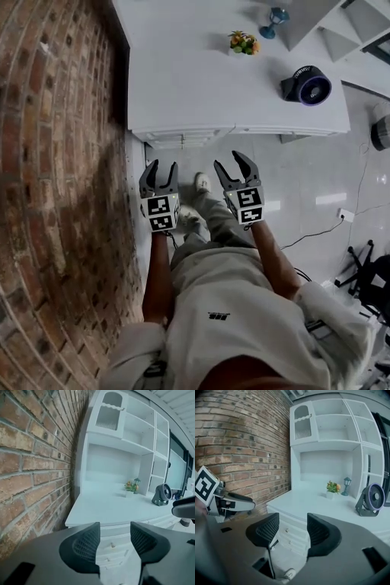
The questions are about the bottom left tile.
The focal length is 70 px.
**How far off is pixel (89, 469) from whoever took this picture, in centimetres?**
86.2 centimetres

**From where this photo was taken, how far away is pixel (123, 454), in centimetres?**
83.6 centimetres

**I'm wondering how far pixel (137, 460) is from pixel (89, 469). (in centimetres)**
70.8 centimetres

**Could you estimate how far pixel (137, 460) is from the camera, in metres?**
0.859 metres

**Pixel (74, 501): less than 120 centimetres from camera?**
Yes

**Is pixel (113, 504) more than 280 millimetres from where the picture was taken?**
Yes

